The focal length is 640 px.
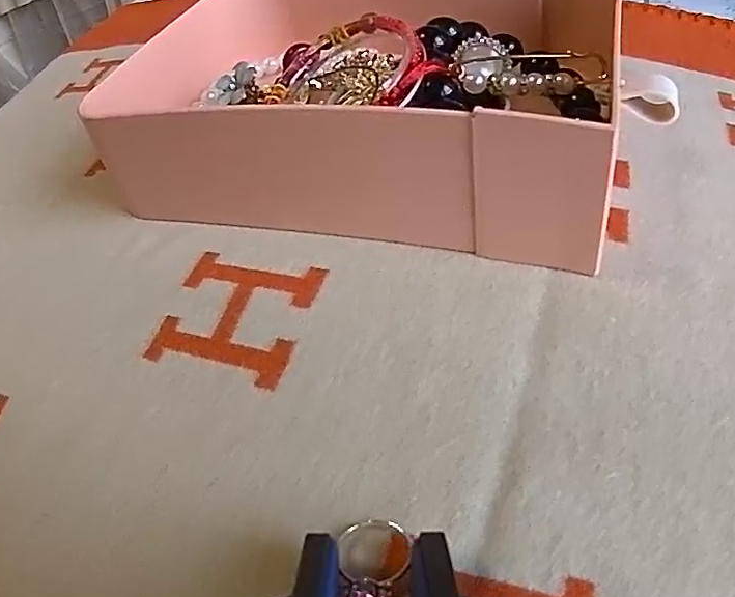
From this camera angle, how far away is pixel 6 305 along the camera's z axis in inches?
8.14

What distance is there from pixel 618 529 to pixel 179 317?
0.441ft

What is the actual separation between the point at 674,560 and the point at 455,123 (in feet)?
0.372

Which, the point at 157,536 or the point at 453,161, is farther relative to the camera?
the point at 453,161

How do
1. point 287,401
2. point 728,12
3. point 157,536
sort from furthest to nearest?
point 728,12
point 287,401
point 157,536

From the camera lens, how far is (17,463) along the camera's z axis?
0.157 m

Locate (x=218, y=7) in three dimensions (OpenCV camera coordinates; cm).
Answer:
(-6.7, -13.4, 26.3)

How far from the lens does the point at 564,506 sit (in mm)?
128

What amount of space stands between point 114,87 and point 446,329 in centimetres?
15.3

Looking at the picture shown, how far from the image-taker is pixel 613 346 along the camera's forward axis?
15.5 cm

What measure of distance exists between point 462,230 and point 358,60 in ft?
0.276

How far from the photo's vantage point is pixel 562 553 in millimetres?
120

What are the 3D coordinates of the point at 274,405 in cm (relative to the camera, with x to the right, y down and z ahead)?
(-2.4, 2.7, 15.8)

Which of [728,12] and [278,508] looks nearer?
[278,508]

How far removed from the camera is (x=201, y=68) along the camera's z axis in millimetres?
263

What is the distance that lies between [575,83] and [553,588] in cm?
15.7

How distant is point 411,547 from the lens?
0.412ft

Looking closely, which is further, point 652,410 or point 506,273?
point 506,273

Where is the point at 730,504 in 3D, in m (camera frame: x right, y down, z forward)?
(0.082, 0.044, 0.120)

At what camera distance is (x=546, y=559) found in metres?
0.120

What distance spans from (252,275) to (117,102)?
93 millimetres

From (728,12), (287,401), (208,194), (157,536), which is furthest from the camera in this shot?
(728,12)

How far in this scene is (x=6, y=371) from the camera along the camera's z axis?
183 millimetres
